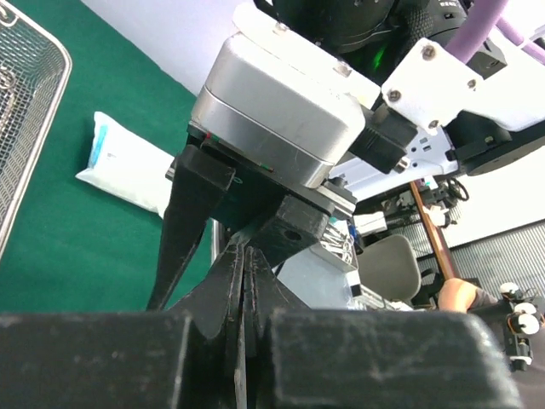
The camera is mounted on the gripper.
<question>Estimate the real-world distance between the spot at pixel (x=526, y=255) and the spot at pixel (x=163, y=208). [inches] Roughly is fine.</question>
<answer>163 inches.</answer>
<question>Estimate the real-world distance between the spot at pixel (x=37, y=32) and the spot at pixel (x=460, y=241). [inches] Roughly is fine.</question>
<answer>170 inches.</answer>
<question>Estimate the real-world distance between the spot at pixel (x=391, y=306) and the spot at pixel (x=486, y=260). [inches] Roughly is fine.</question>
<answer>129 inches.</answer>
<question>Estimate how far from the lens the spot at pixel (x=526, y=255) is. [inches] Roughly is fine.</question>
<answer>144 inches.</answer>
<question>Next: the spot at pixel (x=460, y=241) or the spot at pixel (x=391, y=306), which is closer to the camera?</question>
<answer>The spot at pixel (x=391, y=306).</answer>
